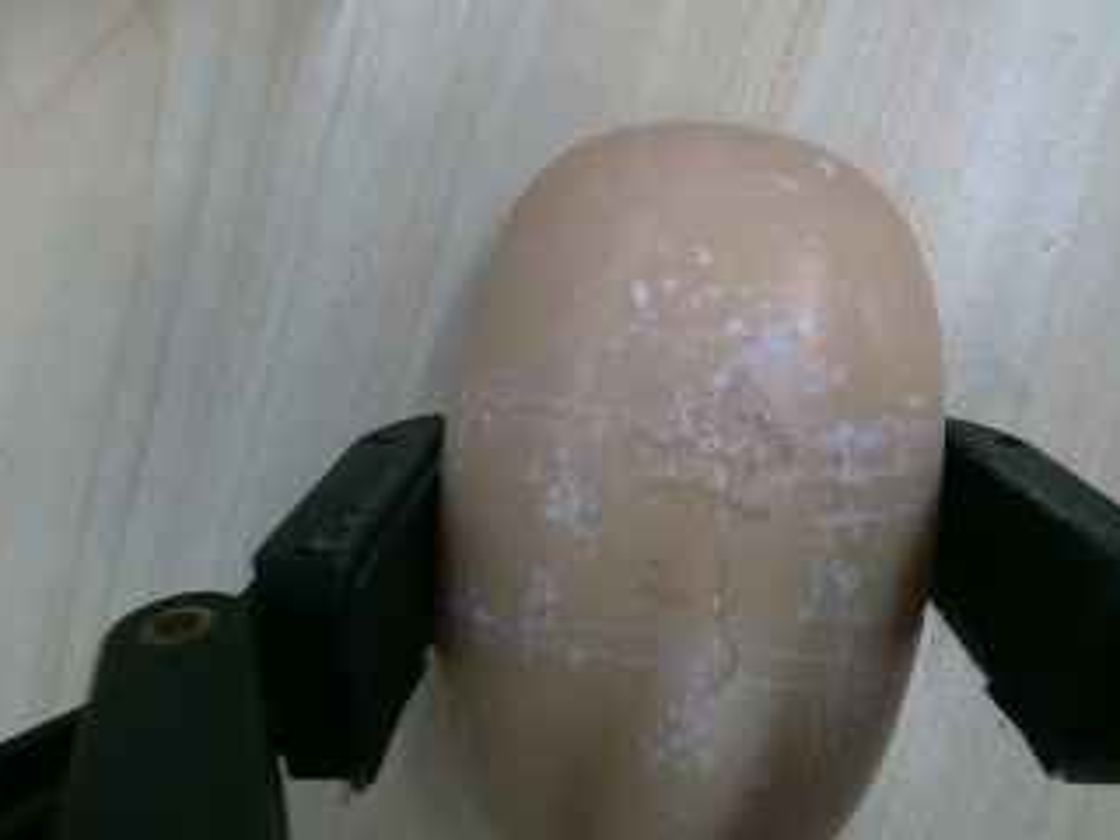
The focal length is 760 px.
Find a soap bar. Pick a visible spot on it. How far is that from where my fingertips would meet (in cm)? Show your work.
Where the fingertips would meet: pixel (681, 470), depth ≈ 11.4 cm
Soap bar: pixel (694, 428), depth ≈ 6.9 cm
Ahead = object depth - fingertip depth = 6.9 - 11.4 = -4.5 cm
Right of the fingertips ≈ -0.2 cm
Down from the fingertips ≈ -0.7 cm
Distance = √(ahead² + right² + down²) = √((-4.5)² + (-0.2)² + (-0.7)²) = 4.6 cm
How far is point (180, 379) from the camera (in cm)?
10.5
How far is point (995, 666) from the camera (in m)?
0.08
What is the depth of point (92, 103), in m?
0.10
